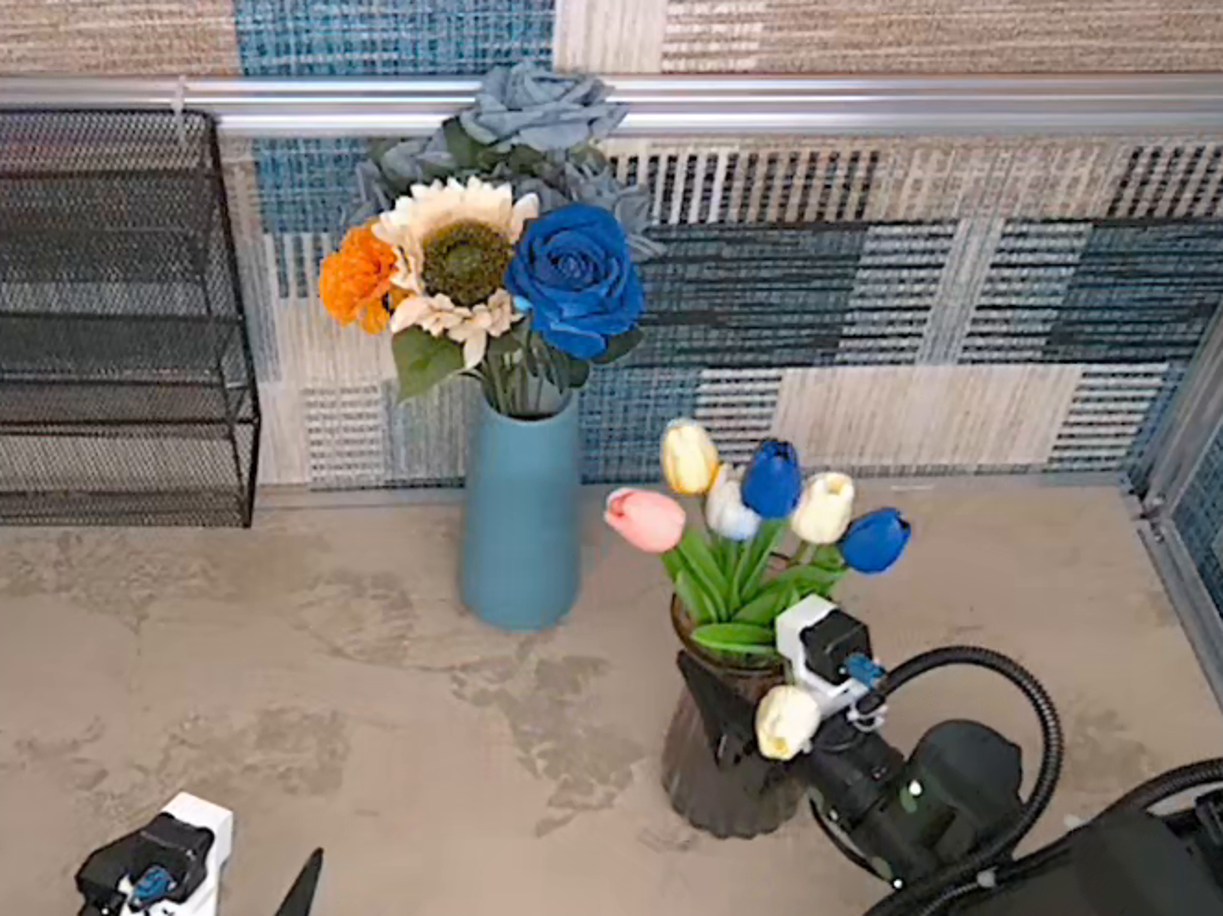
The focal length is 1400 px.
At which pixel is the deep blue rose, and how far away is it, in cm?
(582, 274), 70.6 cm
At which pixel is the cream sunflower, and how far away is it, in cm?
(455, 261), 78.0 cm
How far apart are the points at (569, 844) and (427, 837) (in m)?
0.104
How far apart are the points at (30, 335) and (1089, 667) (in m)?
0.899
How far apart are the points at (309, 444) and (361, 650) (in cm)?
21.4
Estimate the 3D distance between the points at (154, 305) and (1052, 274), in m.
0.725
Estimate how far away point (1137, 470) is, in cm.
128.8
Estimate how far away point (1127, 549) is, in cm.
121.6
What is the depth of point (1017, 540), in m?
1.224
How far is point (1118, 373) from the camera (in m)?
1.208
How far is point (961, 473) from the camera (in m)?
1.291
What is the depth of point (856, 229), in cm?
110.0
